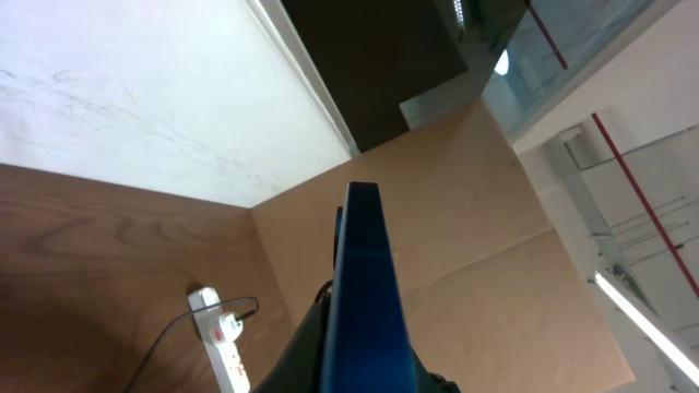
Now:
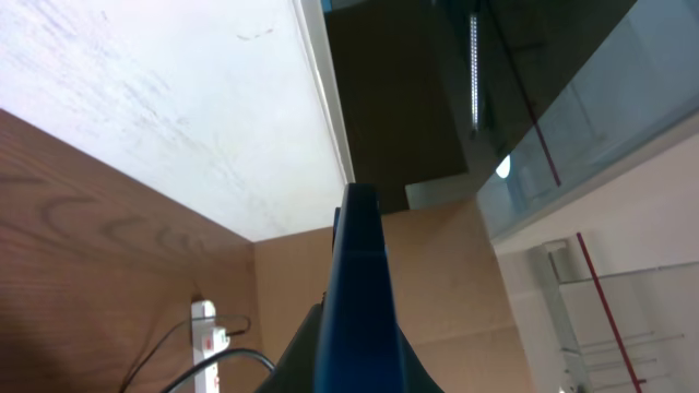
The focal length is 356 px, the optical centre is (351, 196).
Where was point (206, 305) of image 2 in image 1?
[205, 293]
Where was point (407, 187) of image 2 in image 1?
[402, 105]
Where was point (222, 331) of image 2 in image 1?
[230, 317]
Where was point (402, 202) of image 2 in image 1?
[400, 124]
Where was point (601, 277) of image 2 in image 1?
[624, 154]
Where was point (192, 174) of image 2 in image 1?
[130, 149]
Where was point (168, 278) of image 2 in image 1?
[148, 277]
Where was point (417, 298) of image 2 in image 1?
[440, 224]
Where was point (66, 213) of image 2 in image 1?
out of view
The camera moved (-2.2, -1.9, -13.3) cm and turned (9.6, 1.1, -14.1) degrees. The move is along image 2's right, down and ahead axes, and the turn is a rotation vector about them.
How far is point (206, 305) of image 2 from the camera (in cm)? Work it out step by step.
Same point in image 1: (205, 293)
Lens distortion: small
With the camera's turn undone = (205, 293) rotated by (-9.6, -1.1, 14.1) degrees = (161, 318)
Parallax in x = 161 - 206 = -45 px
Pixels from centre = 161 - 351 = -190 px
Depth = (focal length · move right - pixels from centre · move ahead) / parallax = (356 · (-2.2) - (-190) · (-13.3)) / (-45) = (-783.2 - 2527) / (-45) = -3310.2 / (-45) = 73.6 cm
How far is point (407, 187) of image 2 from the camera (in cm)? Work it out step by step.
Same point in image 1: (402, 105)
Lens distortion: small
With the camera's turn undone = (402, 105) rotated by (-9.6, -1.1, 14.1) degrees = (407, 180)
Parallax in y = 180 - 187 = -7 px, too small to triangulate
Estimated depth ≈ 116.5 cm
